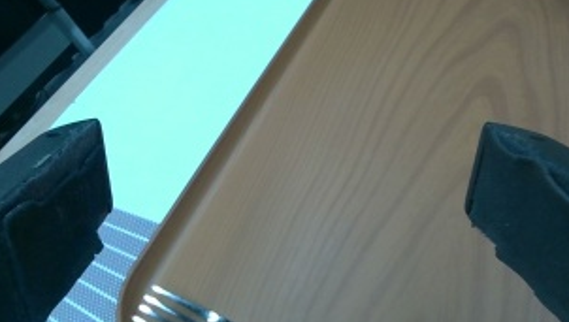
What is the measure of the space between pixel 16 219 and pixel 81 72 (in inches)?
17.73

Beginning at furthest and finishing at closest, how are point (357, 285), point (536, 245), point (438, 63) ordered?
point (438, 63)
point (357, 285)
point (536, 245)

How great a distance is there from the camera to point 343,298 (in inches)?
7.02

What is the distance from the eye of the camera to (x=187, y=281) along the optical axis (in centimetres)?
21.2

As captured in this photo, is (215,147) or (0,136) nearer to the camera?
(215,147)

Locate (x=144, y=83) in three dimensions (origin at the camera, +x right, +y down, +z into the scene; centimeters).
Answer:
(-13.2, -7.3, 37.6)

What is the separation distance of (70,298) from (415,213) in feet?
0.663

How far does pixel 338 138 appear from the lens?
0.240 m

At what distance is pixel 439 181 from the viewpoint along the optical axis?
0.199 meters

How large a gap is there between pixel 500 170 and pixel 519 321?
9.5 centimetres

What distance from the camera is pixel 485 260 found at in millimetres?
169

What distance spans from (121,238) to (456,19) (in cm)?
25.8

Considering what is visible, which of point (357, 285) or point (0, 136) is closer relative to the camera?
point (357, 285)

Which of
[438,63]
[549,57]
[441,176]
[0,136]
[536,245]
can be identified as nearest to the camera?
[536,245]

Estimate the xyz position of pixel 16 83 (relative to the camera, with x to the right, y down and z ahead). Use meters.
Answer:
(-1.081, -0.311, 1.569)

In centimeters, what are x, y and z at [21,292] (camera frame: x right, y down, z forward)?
(-4.4, 2.2, 6.5)

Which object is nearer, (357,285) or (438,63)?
(357,285)

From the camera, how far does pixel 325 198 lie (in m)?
0.216

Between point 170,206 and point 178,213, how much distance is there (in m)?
0.025

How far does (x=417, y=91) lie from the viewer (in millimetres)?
242

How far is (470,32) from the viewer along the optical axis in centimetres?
25.7

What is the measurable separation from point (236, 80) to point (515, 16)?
7.59 inches

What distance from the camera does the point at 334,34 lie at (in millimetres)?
309
